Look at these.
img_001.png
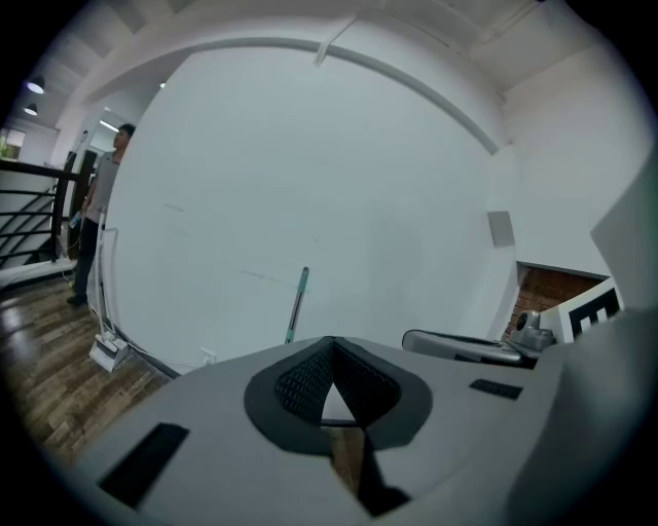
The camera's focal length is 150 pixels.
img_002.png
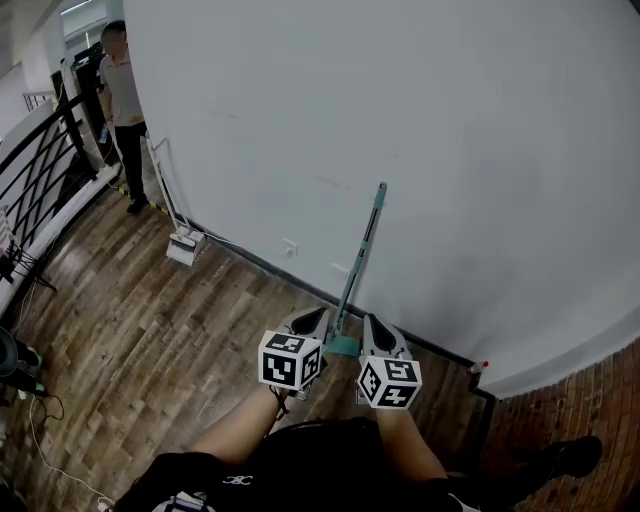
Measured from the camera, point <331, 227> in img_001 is 562 millimeters away.
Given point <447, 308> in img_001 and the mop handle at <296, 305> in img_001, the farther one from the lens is point <447, 308> in img_001.
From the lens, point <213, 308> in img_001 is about 536 millimeters away.
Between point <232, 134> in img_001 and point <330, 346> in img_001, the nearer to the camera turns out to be point <330, 346> in img_001.
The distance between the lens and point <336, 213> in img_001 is 558 millimeters.
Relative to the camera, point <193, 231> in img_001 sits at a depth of 490 millimeters.
